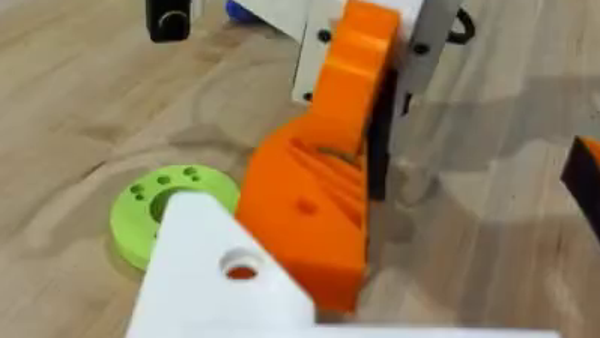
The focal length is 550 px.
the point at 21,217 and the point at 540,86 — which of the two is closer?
the point at 21,217

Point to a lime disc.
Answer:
(166,203)

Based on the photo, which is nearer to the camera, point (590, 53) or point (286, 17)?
point (286, 17)

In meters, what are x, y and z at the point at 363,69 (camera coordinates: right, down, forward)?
(0.020, -0.031, 0.170)

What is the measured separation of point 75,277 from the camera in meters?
0.350

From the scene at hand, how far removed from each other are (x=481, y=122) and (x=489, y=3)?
265 mm

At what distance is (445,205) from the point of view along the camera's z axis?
0.408 meters

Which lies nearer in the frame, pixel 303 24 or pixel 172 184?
pixel 303 24

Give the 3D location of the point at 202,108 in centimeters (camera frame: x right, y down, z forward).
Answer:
(-8.7, -5.4, 48.9)

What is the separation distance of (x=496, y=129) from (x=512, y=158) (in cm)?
3.8

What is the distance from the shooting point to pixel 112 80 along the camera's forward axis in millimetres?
521

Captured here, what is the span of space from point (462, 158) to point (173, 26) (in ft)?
0.828

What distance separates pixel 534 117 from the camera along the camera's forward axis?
1.623ft

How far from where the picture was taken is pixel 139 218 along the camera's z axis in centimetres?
36.2

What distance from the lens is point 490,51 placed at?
0.585 metres

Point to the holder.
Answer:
(226,296)

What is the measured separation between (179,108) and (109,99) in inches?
2.65

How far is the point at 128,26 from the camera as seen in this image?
1.983 feet

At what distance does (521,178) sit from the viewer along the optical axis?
1.417ft
